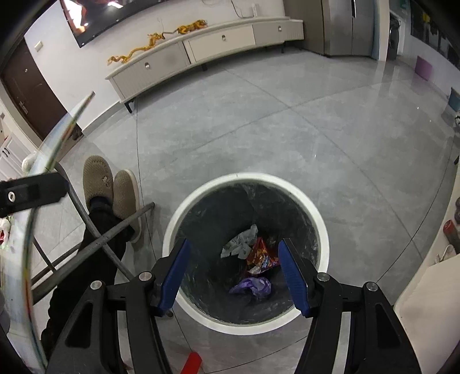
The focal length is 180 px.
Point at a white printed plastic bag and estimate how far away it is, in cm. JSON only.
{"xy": [240, 240], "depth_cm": 38.4}
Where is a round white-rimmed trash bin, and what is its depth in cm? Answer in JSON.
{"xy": [322, 230], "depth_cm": 21.8}
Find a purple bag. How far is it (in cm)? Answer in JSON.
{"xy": [253, 286], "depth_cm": 34.4}
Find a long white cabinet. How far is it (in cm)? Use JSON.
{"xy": [201, 49], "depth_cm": 100.8}
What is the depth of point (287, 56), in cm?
117.6
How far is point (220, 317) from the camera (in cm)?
20.5
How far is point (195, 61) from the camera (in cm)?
108.1
